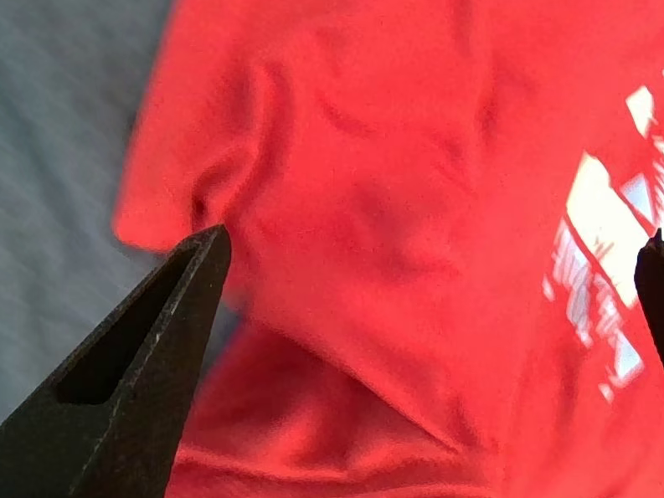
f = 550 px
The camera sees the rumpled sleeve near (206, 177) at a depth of 15.1 cm.
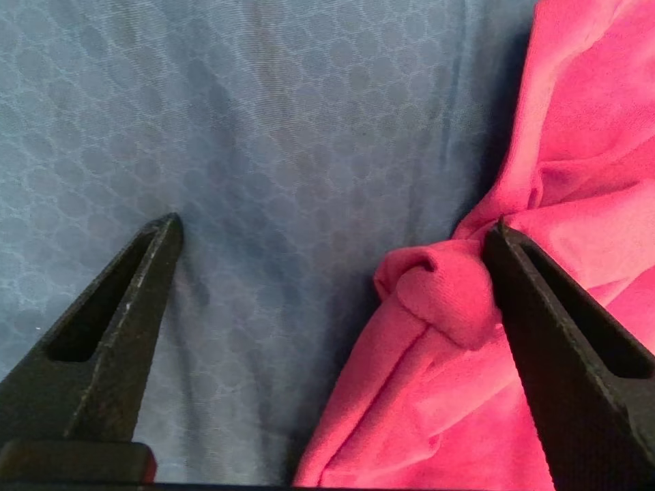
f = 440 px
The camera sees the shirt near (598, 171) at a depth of 13.7 cm.
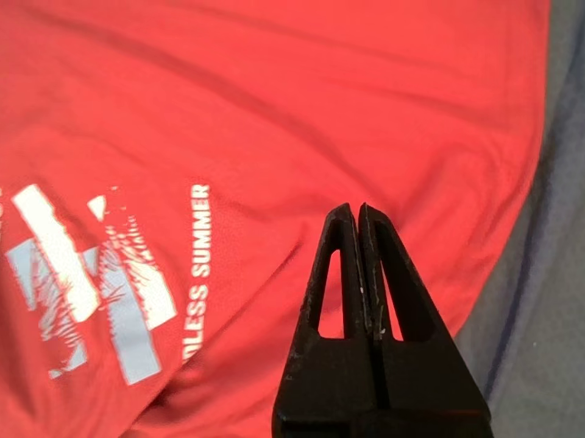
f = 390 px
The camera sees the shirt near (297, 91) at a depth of 24.8 cm.
